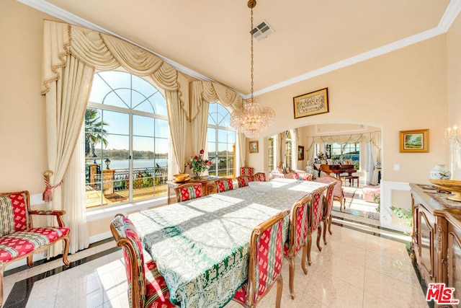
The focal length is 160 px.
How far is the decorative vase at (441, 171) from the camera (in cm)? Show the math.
Edge pixels: (429, 172), (450, 172)
Actual size: about 25.4 cm
Size in pixels = 450 - 429 = 21 px
Distance = focal length * actual size / size in pixels = 160 * 25.4 / 21 = 193.5 cm
